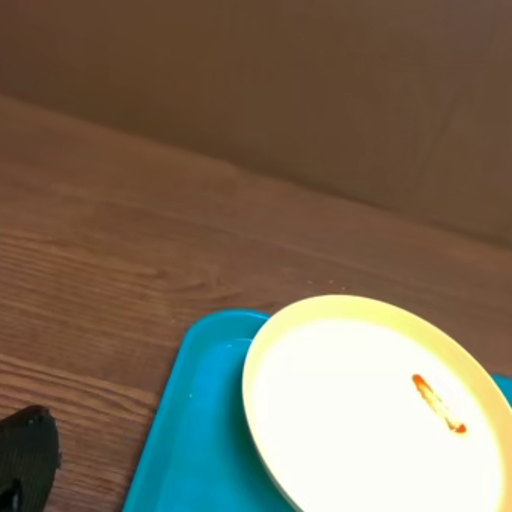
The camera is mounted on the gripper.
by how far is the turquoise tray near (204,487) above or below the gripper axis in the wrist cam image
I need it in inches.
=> 6 inches down.
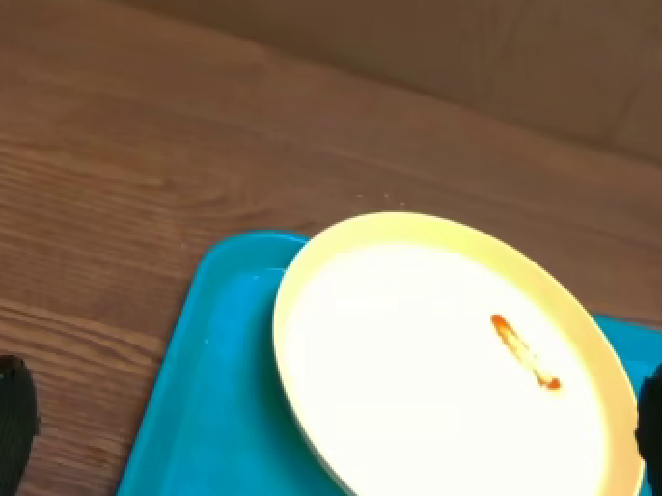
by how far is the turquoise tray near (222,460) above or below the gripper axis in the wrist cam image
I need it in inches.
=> 6 inches down.
